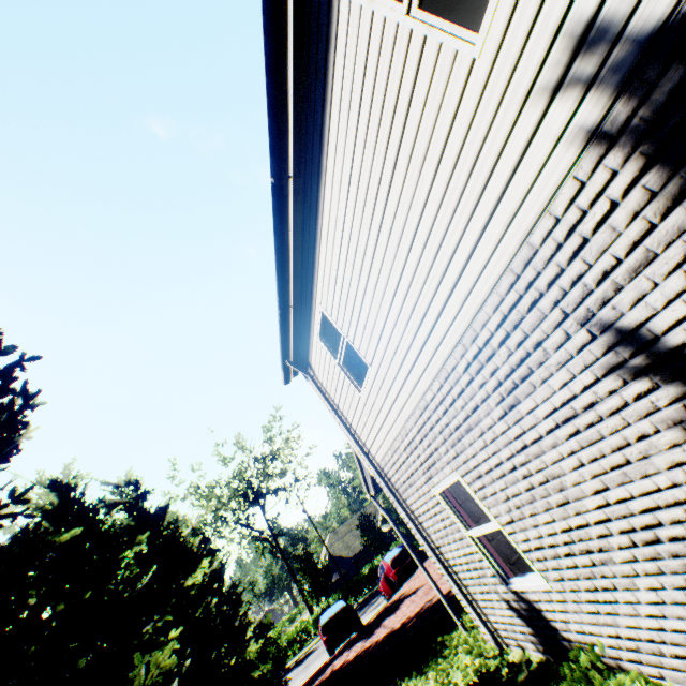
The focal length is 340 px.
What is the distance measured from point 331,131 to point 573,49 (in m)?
2.63

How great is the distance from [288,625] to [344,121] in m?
100

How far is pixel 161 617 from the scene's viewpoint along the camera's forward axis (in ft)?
27.1

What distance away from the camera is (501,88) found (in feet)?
7.61

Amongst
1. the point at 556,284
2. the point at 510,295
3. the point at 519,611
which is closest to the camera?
the point at 556,284

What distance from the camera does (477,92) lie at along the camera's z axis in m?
2.46

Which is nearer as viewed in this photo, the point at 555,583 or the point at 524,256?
the point at 524,256

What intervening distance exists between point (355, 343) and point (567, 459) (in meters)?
3.33

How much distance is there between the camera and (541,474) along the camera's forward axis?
342cm

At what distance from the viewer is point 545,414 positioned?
10.2 ft

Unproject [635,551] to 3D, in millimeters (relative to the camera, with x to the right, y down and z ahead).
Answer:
(2470, 1763, 2900)

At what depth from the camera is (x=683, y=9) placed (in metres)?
1.56

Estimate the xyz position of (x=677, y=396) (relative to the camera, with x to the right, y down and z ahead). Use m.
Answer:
(2.14, 0.34, 2.19)

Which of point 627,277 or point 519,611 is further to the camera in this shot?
point 519,611

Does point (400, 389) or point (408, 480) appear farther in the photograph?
point (408, 480)

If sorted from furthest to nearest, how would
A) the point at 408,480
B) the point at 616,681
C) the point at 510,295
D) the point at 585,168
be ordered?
the point at 408,480, the point at 616,681, the point at 510,295, the point at 585,168

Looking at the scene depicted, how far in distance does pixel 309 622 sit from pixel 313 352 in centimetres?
3851

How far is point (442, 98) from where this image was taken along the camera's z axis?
2693 mm

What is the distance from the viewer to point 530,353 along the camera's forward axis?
297 cm

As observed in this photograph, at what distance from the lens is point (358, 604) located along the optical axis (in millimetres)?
33000

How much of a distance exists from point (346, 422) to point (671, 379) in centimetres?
600

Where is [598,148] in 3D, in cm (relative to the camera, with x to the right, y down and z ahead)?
(150, -114, 202)

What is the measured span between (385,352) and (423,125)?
286cm
